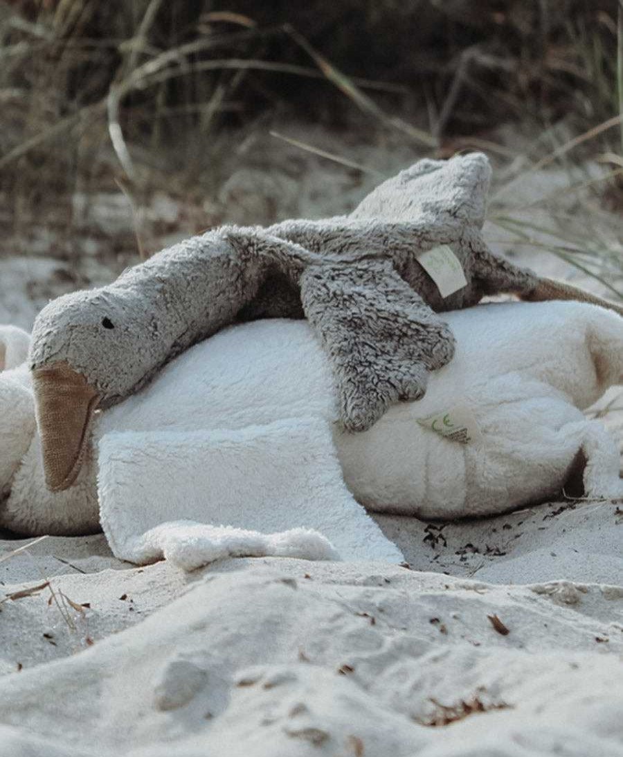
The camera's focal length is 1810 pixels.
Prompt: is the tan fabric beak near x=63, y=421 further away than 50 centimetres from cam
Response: yes

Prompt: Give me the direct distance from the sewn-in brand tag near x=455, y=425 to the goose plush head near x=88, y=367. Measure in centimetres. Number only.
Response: 23.8

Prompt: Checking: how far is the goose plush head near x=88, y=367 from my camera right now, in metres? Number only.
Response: 1.105

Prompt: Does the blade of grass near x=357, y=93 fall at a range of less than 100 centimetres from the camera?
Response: no

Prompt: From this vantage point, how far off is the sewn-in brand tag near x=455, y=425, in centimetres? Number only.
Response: 116.3

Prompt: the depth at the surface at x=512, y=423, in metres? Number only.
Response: 1.172

